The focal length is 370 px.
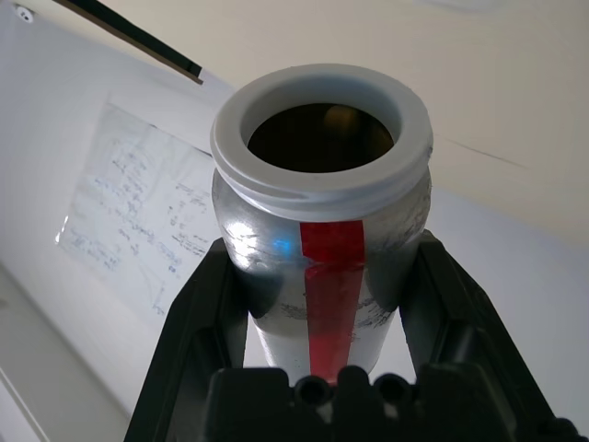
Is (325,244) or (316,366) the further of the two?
(316,366)

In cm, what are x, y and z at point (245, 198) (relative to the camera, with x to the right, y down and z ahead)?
(-1.1, -0.5, 7.4)

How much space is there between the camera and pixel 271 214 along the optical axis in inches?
2.85

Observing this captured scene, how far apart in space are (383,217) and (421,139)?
0.018 m

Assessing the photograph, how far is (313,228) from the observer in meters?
0.072

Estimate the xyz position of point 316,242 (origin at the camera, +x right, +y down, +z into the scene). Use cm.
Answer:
(0.4, 0.4, 7.3)

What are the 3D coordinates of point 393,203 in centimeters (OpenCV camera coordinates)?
(1.9, -0.4, 7.2)

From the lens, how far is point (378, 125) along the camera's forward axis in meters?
0.090

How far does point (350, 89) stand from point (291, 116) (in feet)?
0.054

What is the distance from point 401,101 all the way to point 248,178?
39 millimetres

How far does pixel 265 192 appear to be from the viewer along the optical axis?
69mm

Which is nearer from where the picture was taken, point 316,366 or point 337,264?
point 337,264

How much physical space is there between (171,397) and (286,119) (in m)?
0.069

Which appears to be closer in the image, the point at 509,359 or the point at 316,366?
the point at 509,359

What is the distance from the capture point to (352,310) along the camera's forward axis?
88 mm

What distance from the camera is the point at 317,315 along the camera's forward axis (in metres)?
0.088

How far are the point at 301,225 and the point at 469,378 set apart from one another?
40 millimetres

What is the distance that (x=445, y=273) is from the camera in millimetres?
89

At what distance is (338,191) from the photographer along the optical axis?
2.58 inches

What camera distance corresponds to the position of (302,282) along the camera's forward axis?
7.9 cm
